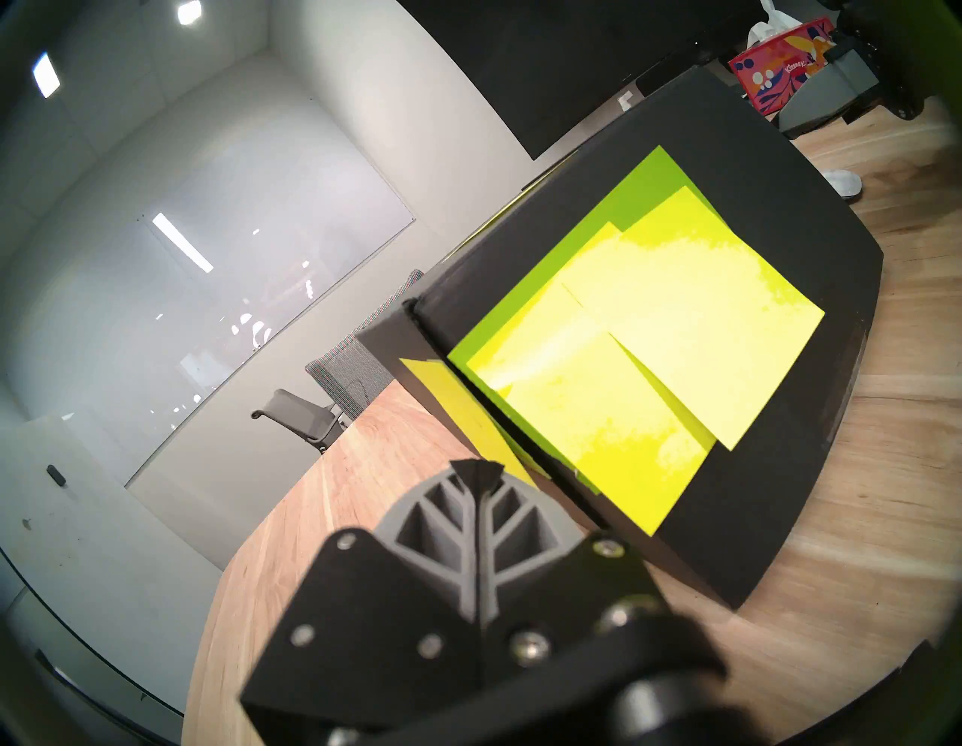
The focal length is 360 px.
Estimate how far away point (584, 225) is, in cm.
12.7
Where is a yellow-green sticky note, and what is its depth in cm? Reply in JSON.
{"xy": [693, 301], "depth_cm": 12.1}
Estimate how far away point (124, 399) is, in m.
1.960
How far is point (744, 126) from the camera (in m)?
0.156
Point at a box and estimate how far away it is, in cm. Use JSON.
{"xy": [733, 516], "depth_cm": 11.1}
